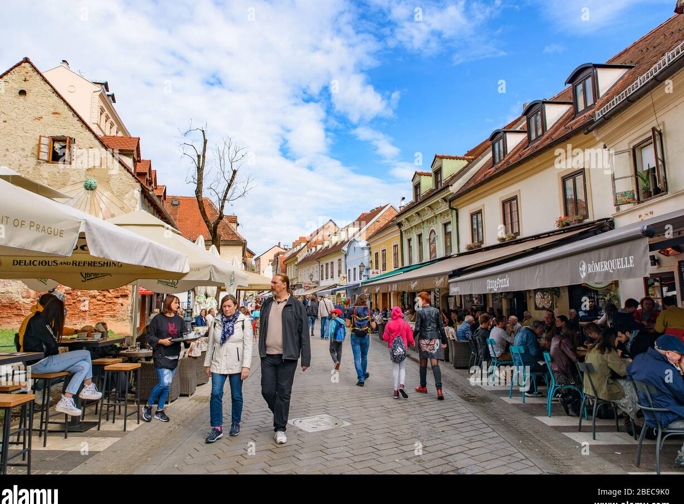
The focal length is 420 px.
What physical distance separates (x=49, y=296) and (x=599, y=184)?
493 inches

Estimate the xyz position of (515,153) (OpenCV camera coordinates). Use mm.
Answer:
(6925, -3936, 17084)

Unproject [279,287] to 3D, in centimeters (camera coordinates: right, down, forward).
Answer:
(-77, 44, 518)

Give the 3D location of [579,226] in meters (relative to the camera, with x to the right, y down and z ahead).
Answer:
(6.46, -0.69, 11.64)

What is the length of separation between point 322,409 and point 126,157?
19.6 meters

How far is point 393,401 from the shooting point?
7113 millimetres

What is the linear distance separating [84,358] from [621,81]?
15.1 m

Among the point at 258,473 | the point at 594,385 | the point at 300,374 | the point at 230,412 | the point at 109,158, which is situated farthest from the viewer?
the point at 109,158

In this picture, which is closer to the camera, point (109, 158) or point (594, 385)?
point (594, 385)

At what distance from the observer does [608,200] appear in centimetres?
1109

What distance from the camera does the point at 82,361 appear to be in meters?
5.18

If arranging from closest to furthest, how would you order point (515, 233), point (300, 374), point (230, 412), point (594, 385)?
point (594, 385), point (230, 412), point (300, 374), point (515, 233)

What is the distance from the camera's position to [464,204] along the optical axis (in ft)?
62.8

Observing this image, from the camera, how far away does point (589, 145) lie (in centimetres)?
1202

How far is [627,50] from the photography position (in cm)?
1539

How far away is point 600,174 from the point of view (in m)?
11.4

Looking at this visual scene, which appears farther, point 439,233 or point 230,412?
point 439,233

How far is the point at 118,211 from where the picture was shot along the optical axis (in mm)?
11455

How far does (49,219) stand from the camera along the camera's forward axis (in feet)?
11.4

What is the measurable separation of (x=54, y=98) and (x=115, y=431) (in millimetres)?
19199

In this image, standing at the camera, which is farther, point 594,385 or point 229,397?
point 229,397

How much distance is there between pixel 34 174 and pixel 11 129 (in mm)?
2132

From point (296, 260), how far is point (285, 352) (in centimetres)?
6358
